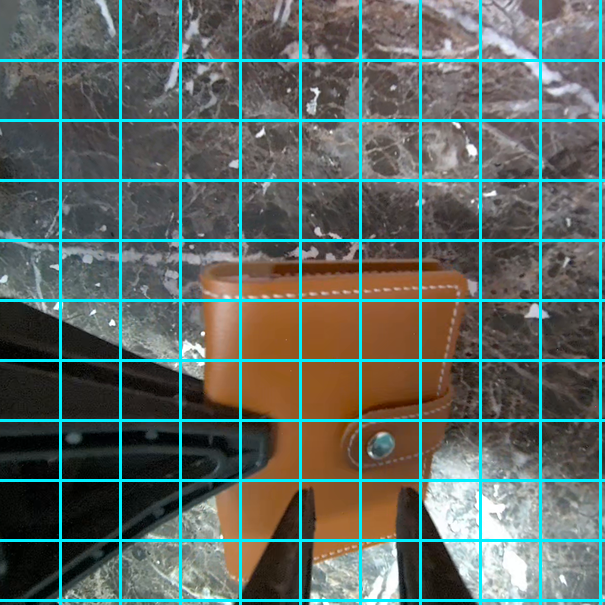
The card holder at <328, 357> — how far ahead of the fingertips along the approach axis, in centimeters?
Around 2cm.
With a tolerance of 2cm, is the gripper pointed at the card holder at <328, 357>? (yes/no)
No.
